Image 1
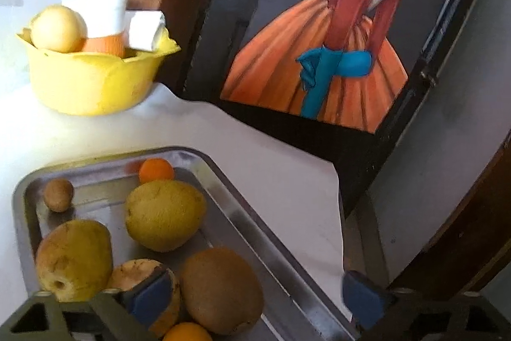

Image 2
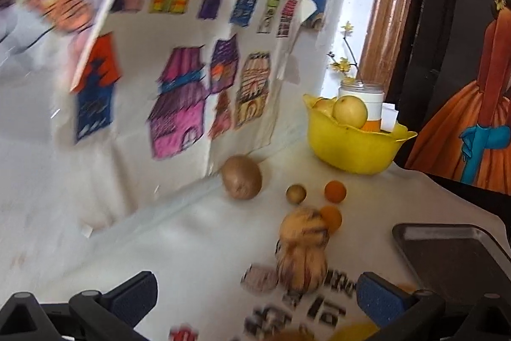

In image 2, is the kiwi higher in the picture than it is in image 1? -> yes
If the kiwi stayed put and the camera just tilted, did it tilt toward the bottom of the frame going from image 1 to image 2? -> yes
